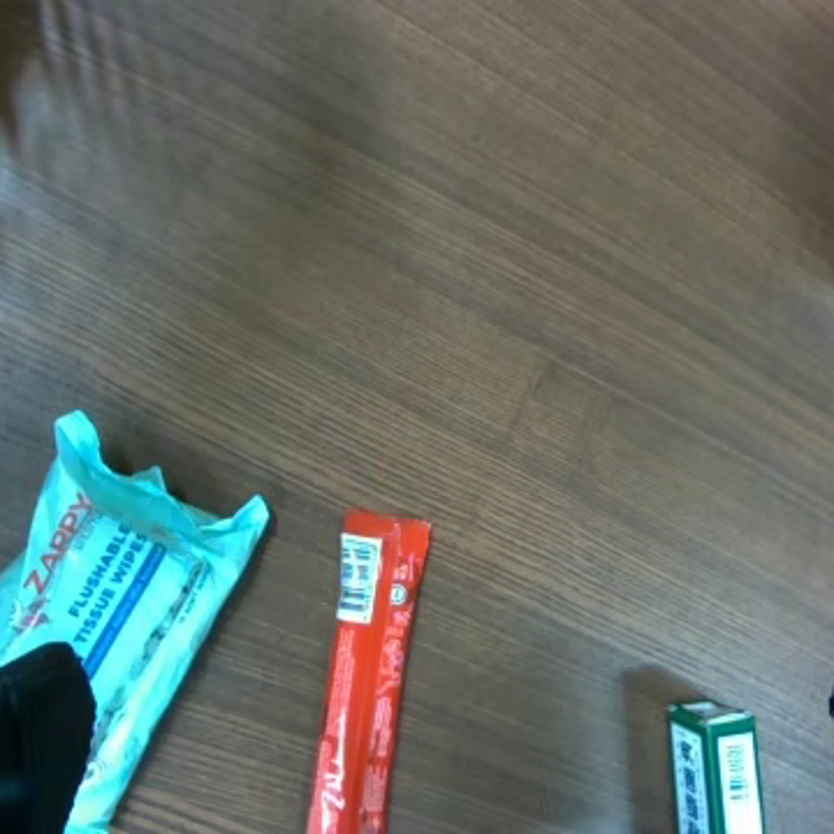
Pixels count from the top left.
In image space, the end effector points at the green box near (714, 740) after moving down.
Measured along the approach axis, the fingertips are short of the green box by 14.8 centimeters.
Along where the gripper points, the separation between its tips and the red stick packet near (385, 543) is 17.4 centimeters.
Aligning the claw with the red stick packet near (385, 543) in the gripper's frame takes 3.2 centimeters to the left and 10.2 centimeters down.
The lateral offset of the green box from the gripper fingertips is 10.2 centimeters to the right.
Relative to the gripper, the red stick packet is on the left.
